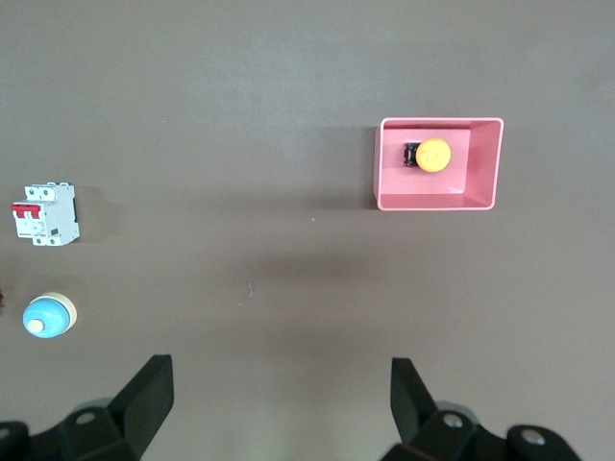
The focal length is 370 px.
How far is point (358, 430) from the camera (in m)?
0.621
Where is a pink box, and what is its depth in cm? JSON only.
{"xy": [464, 186], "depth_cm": 51.8}
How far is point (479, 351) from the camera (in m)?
0.588
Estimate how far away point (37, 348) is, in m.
0.570
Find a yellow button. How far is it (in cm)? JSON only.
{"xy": [434, 151], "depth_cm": 42.3}
